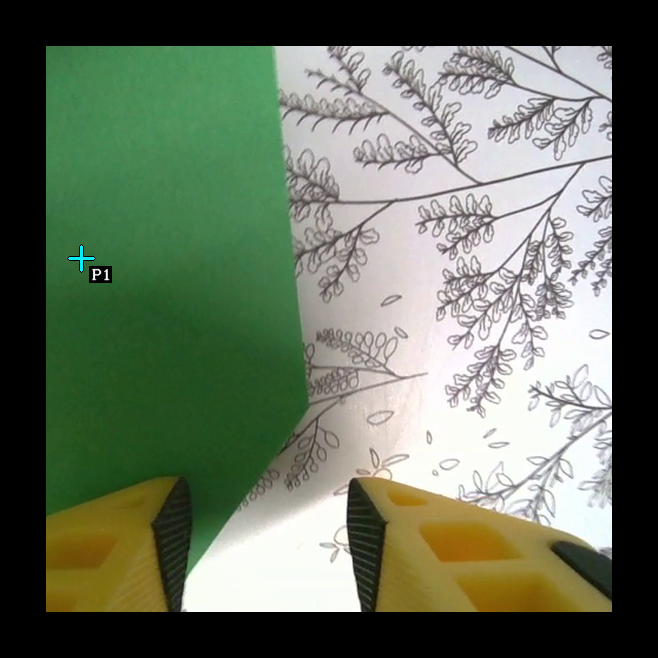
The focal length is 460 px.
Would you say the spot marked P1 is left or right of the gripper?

left

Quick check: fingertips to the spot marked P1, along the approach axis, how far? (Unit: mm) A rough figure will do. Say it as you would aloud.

thirteen millimetres

